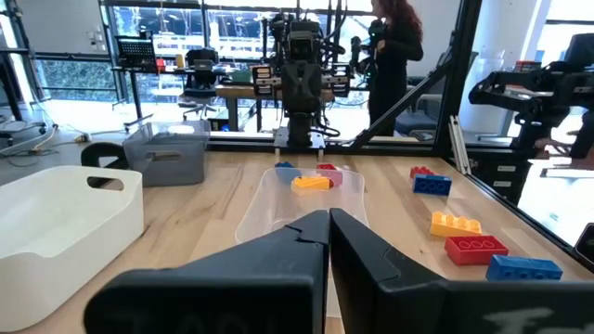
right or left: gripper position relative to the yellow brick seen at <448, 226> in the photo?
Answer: left
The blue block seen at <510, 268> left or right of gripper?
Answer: right
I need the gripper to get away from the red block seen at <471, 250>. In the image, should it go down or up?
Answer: up
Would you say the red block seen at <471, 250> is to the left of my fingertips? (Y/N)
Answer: N
